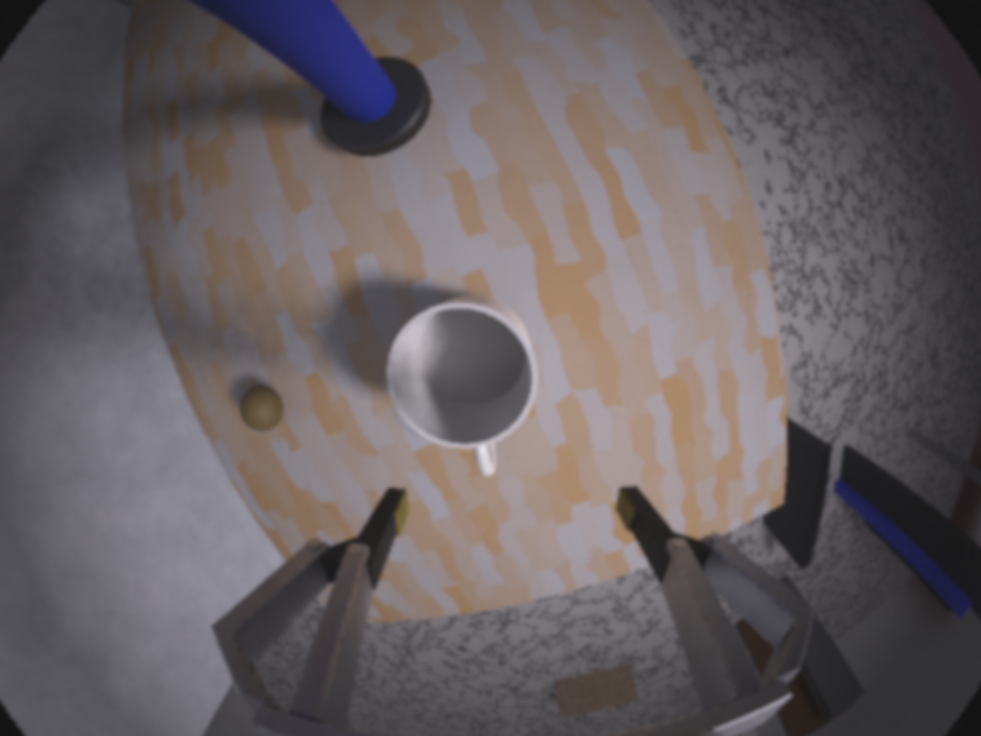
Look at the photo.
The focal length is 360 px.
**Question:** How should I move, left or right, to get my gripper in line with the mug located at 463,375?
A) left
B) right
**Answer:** A

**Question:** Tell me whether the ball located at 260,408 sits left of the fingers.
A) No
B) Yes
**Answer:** B

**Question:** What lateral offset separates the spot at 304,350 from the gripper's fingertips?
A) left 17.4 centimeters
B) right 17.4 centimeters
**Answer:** A

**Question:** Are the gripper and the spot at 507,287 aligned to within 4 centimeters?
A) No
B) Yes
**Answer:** A

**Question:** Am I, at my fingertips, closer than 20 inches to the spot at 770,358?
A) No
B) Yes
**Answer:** B

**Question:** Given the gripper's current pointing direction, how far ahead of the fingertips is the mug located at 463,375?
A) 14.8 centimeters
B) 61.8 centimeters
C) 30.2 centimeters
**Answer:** A

